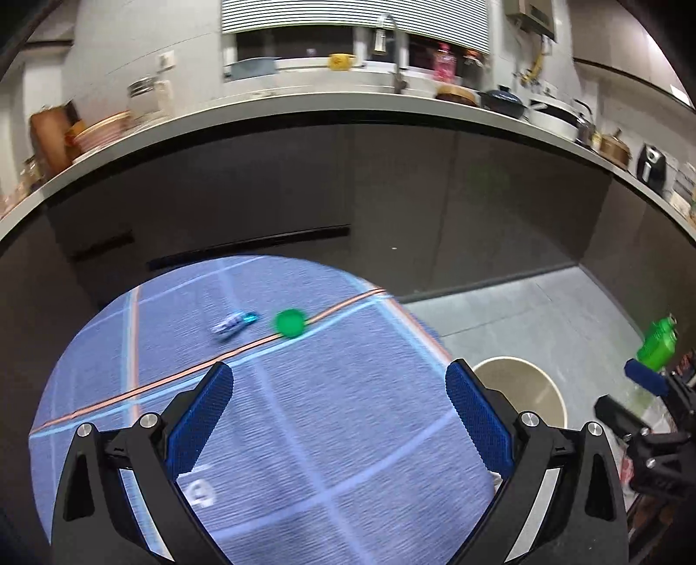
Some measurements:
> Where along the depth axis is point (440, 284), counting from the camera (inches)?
Looks like 42 in.
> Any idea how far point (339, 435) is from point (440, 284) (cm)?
Somewhere around 98 cm.
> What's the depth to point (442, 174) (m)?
It's roughly 0.73 m from the lens.
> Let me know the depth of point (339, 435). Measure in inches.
The camera is 8 in from point (339, 435).
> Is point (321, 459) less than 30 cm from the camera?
yes
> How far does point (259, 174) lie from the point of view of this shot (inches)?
I'd say 24 in.
